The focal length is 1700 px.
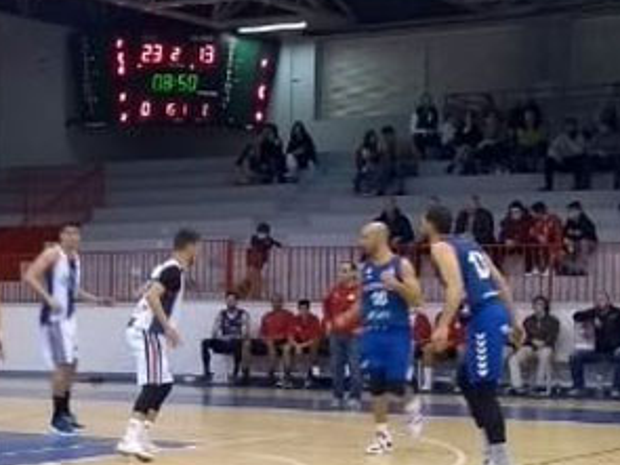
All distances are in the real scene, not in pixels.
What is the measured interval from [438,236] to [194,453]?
3.59 m

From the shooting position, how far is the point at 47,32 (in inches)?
1512

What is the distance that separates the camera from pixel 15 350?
31.8 metres

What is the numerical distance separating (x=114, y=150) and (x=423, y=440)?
23808mm

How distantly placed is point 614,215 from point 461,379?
61.1 feet

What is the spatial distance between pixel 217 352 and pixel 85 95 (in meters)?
10.5

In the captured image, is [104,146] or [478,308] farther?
[104,146]

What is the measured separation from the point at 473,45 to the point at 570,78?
7.81 ft

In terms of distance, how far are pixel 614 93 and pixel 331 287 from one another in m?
9.14

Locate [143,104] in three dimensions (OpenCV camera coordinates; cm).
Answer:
(-341, -263, 3476)

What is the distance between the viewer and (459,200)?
107ft

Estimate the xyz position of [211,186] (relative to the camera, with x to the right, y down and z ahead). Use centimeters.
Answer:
(-210, -98, 3605)

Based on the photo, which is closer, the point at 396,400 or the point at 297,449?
the point at 297,449

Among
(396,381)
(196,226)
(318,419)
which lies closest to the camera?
(396,381)

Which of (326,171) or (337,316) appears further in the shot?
(326,171)

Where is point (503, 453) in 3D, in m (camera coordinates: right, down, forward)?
(1.37, 1.57, 12.18)

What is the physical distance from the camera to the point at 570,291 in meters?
27.8

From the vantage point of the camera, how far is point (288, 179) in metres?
35.7

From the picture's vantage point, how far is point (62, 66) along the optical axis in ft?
126

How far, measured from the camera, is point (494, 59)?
38108mm

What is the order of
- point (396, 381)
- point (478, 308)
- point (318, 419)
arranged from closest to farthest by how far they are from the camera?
point (478, 308) → point (396, 381) → point (318, 419)

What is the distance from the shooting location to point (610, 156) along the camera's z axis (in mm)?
32280

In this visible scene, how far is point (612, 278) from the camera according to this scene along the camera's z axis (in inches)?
1092
